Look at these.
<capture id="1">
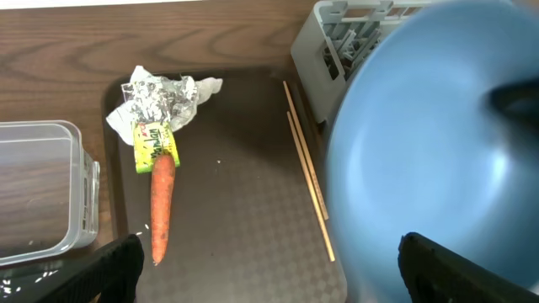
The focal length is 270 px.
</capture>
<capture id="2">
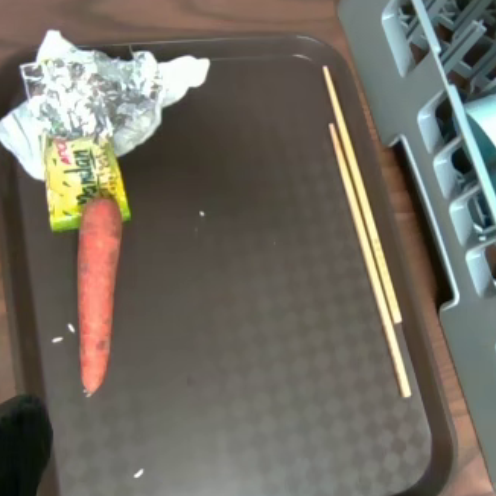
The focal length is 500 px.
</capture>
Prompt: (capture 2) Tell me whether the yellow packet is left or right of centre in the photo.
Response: left

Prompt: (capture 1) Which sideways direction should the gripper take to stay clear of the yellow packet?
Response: right

